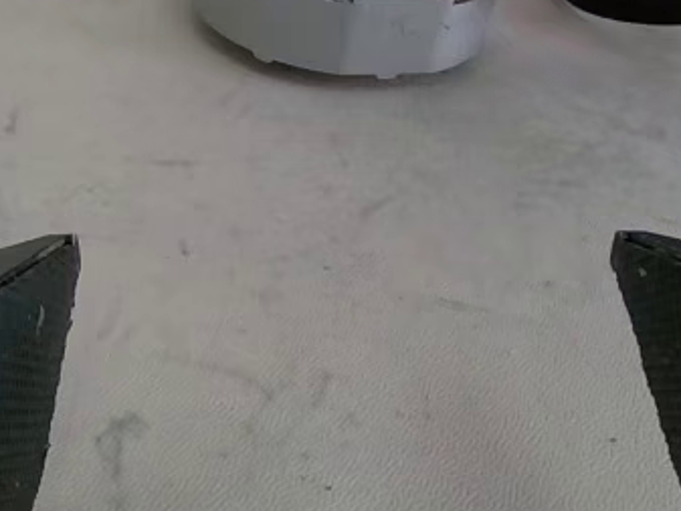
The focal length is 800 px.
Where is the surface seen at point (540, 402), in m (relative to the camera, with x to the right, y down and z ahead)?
(0.035, 0.026, 0.148)

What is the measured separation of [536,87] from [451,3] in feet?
0.133

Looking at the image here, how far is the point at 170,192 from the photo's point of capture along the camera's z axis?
175 mm

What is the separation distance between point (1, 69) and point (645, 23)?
0.219 meters

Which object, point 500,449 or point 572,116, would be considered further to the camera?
point 572,116

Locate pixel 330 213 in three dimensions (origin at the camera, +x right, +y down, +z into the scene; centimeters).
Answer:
(-0.2, -1.0, 17.9)

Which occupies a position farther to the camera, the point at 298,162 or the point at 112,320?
the point at 298,162

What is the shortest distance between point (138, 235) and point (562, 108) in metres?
0.132

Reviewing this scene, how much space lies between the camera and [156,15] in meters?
0.239

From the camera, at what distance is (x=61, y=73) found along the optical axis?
0.671 feet

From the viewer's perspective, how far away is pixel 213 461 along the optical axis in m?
0.127

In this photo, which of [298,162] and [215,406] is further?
[298,162]

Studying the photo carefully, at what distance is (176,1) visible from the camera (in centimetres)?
24.9

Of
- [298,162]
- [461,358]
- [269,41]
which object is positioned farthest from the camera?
[269,41]

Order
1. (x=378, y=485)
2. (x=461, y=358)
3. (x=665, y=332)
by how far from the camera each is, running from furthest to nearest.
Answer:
(x=461, y=358), (x=378, y=485), (x=665, y=332)

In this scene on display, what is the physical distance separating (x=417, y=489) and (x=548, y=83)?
0.496 feet

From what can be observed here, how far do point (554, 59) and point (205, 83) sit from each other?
115 millimetres

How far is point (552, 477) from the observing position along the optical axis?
136mm

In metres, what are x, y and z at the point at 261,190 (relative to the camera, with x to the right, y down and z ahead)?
(-0.018, -0.015, 0.181)

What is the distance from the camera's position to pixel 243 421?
0.440 ft

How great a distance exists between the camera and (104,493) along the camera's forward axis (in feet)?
0.393

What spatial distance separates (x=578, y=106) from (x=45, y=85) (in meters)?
0.150

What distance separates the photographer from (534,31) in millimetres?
271
